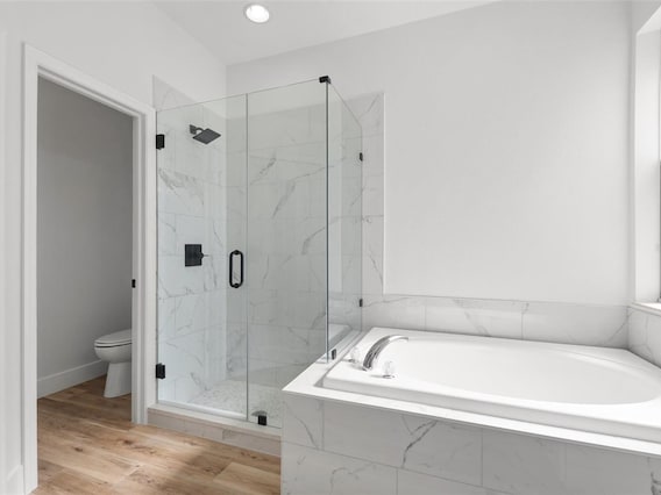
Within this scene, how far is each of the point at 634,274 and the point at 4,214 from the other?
10.1ft

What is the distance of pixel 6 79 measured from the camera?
148 centimetres

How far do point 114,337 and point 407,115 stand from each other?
2.72 meters

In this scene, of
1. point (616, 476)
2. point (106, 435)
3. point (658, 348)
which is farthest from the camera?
point (106, 435)

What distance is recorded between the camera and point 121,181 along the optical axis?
11.0 ft

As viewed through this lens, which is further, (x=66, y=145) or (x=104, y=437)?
(x=66, y=145)

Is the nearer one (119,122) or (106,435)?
(106,435)

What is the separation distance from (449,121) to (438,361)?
5.06 feet

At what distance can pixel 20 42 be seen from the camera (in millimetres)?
1549

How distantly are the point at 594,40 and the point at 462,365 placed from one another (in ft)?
6.65

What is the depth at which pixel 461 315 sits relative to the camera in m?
2.34

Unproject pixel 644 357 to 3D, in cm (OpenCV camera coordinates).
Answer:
(162, 57, 188)

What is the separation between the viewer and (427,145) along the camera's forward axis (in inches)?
95.5

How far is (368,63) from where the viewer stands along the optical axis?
2571 mm

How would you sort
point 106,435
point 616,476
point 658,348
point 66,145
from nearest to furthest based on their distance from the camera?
point 616,476
point 658,348
point 106,435
point 66,145

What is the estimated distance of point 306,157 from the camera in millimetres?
2078

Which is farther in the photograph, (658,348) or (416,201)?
(416,201)

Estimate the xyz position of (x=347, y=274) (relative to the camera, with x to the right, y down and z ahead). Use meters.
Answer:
(0.11, 0.18, 2.34)

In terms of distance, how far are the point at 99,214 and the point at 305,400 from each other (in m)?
2.74

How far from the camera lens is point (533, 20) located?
220 cm

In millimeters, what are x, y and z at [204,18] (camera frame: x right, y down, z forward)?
(-853, -1552, 2400)

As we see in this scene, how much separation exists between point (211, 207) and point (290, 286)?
81 centimetres

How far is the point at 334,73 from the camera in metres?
2.67
